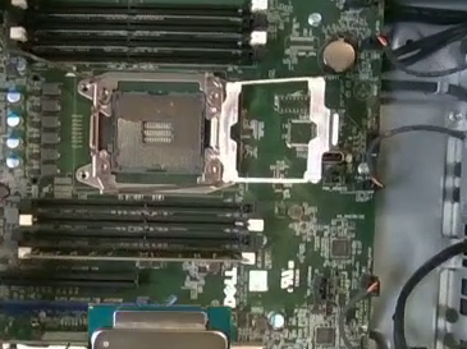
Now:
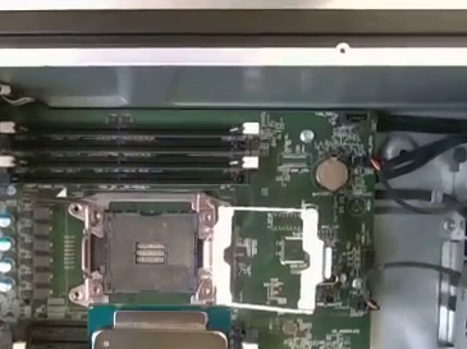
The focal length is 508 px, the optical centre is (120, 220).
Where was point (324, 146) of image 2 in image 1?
[331, 30]
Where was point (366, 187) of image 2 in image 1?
[372, 71]
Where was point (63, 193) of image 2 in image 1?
[72, 72]
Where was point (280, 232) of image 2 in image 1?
[287, 114]
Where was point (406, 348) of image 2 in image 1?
[410, 243]
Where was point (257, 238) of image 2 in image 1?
[264, 120]
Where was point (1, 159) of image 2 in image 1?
[13, 30]
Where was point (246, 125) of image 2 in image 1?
[254, 1]
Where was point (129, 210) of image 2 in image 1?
[137, 89]
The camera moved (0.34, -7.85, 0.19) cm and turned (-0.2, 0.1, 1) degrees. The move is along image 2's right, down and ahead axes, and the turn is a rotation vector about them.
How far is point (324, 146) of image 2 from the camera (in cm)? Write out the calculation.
In image 1: (331, 30)
Lens distortion: small
With the camera's turn undone = (331, 30) rotated by (0.2, -0.1, -1) degrees = (327, 24)
Disparity in y = 24 − 146 = -122 px
Pixels from centre = 24 − 220 = -196 px
Depth = (focal length × move down − pixels from centre × move ahead) ÷ disparity = (508 × (-7.85) − (-196) × 0.19) ÷ (-122) = (-3987.8 − (-37.24)) ÷ (-122) = -3950.56 ÷ (-122) = 32.4 cm
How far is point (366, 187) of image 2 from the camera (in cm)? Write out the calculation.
In image 1: (372, 71)
Lens distortion: small
With the camera's turn undone = (372, 71) rotated by (0.2, -0.1, -1) degrees = (369, 65)
Disparity in y = 65 − 187 = -122 px
Pixels from centre = 65 − 220 = -155 px
Depth = (focal length × move down − pixels from centre × move ahead) ÷ disparity = (508 × (-7.85) − (-155) × 0.19) ÷ (-122) = (-3987.8 − (-29.45)) ÷ (-122) = -3958.35 ÷ (-122) = 32.4 cm
